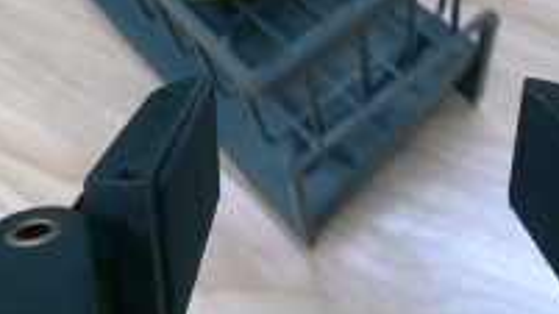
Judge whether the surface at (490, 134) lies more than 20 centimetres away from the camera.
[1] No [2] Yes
[2]
